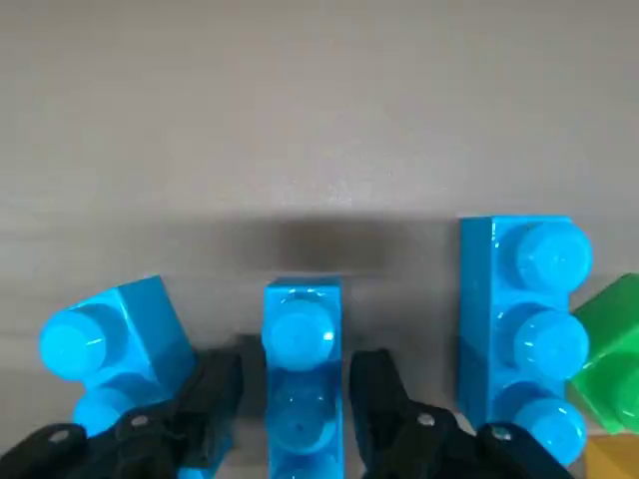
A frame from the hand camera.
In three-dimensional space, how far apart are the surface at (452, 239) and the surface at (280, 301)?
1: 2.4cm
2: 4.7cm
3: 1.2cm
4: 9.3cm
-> 4
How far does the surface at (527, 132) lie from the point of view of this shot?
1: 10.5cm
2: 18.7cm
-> 2
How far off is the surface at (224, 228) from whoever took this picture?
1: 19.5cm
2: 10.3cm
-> 1
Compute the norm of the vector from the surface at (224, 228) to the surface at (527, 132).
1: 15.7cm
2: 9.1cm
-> 1
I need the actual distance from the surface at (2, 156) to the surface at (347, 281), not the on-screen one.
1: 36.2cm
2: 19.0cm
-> 2
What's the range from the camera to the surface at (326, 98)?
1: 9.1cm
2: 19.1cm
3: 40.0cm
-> 2
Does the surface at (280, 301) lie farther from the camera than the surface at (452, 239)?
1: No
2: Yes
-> 1
